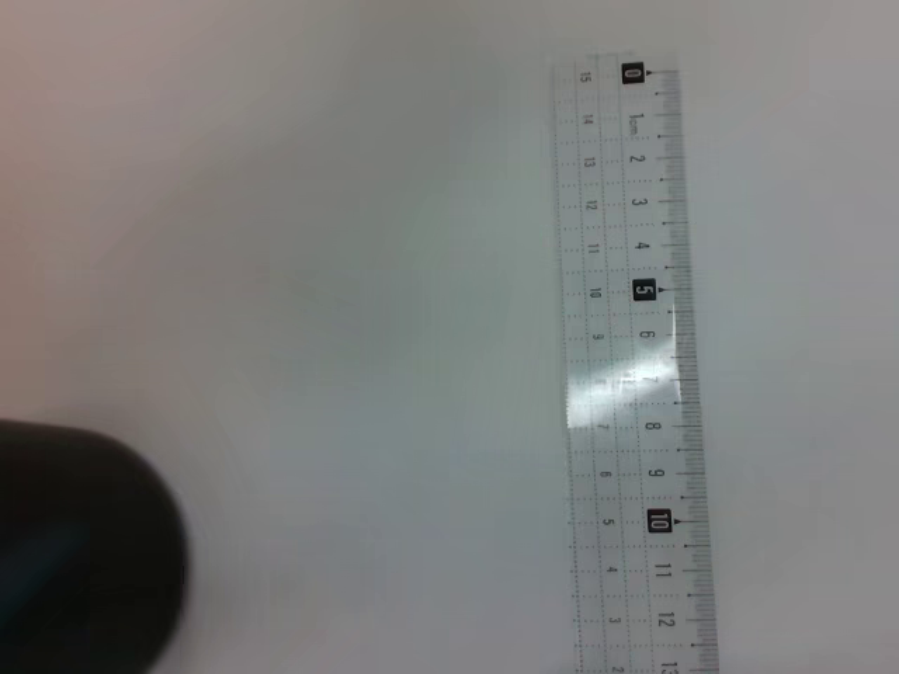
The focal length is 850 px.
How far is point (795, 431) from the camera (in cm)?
23.2
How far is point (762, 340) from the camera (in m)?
0.238
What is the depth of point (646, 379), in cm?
23.9
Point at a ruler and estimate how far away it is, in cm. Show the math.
Location: (635, 379)
Edge pixels: (565, 368), (696, 362)
Span in the image = sqrt((696 - 565)^2 + (368 - 362)^2) = 131 px
Real span: about 3.6 cm
Distance from the camera = focal length * real span / span in the image = 850 * 3.6 / 131 = 23.4 cm
